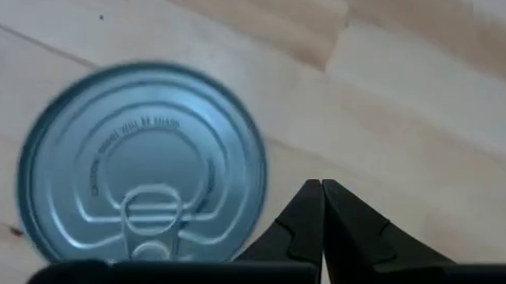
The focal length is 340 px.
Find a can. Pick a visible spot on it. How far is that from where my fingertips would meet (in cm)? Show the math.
Where the fingertips would meet: at (321, 192), depth ≈ 10.9 cm
Can: at (143, 166), depth ≈ 14.8 cm
Forward = object depth - fingertip depth = 14.8 - 10.9 = 3.9 cm
Right of the fingertips ≈ -7.4 cm
Down from the fingertips ≈ -0.5 cm
Distance = √(forward² + right² + down²) = √(3.9² + (-7.4)² + (-0.5)²) = 8.4 cm
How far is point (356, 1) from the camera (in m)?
0.19
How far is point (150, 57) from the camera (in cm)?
16.2
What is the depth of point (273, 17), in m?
0.18
